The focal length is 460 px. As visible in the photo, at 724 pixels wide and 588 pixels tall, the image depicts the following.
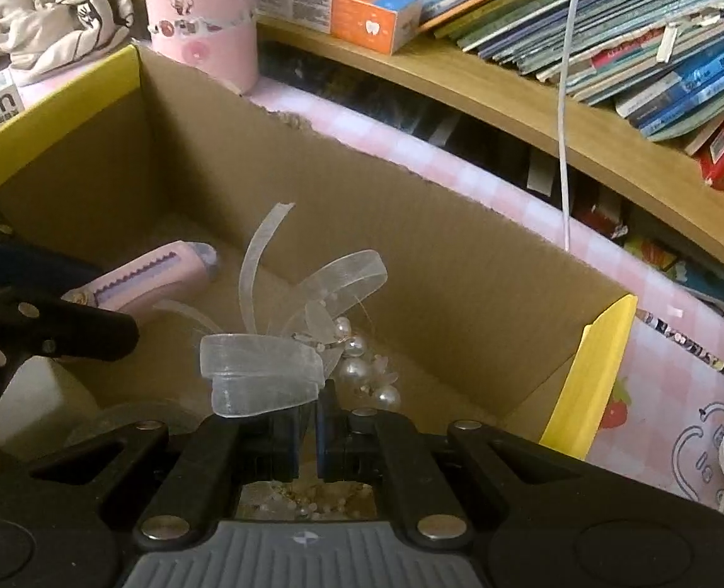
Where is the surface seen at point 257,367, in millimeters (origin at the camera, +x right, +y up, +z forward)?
(-23, -16, 100)

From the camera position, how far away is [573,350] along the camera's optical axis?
0.162m

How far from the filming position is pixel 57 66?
1.180 ft

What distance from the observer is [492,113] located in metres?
0.322

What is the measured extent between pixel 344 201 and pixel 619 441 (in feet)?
0.668

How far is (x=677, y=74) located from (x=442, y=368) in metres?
0.298

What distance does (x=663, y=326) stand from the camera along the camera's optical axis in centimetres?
27.5

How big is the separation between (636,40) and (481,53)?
0.135 m

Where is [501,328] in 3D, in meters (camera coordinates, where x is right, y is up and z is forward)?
(0.055, -0.014, 0.179)

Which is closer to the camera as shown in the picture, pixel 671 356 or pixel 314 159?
pixel 314 159

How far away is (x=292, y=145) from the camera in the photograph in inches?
6.91

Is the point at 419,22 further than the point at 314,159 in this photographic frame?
Yes

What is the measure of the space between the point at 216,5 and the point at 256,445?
0.310 metres

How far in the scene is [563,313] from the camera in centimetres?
15.5

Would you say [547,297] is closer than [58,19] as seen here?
Yes

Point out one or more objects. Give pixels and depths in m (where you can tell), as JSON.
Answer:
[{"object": "knife", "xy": [157, 277], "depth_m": 0.165}, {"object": "bow", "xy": [283, 356]}]

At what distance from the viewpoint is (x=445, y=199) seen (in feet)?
0.505

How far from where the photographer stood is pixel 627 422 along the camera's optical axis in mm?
240
